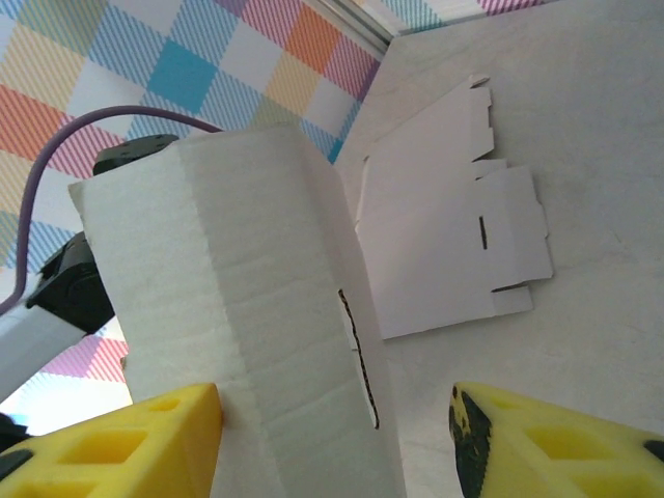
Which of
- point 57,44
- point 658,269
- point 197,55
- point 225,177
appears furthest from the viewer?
point 197,55

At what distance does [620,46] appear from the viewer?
39.7cm

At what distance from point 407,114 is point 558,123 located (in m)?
0.26

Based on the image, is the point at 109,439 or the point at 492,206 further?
the point at 492,206

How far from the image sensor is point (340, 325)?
10.1 cm

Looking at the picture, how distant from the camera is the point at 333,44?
0.76 meters

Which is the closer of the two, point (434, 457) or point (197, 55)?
point (434, 457)

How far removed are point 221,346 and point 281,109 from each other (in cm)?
72.5

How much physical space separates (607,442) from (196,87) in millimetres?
737

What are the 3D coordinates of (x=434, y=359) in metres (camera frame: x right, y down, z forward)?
(0.119, 0.122, 0.454)

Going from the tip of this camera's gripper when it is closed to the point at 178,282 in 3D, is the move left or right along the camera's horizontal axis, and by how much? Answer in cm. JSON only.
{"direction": "left", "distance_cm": 3.6}

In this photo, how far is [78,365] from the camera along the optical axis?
72.1 cm

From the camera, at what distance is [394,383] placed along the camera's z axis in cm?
48.9

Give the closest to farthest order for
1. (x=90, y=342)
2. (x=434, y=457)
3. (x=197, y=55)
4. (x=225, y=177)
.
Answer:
(x=225, y=177), (x=434, y=457), (x=197, y=55), (x=90, y=342)

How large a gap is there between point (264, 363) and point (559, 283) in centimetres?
36.0

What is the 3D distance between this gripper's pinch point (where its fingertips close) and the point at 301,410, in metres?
0.008

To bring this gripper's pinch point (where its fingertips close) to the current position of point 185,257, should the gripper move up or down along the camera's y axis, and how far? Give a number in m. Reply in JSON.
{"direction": "up", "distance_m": 0.033}

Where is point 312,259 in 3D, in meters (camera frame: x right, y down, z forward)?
(-0.004, 0.002, 0.100)

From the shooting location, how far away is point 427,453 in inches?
16.66

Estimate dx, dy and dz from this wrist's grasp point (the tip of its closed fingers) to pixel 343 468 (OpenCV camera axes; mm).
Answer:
(3, 18, 5)

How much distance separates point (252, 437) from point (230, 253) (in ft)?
0.14

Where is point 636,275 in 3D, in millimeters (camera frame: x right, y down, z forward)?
(250, 20, 326)

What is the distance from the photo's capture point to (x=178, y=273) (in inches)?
3.69

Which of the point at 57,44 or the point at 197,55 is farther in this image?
the point at 197,55

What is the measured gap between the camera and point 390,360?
1.656 feet

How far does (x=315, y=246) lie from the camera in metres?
0.10

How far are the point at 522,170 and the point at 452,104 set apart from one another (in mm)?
175
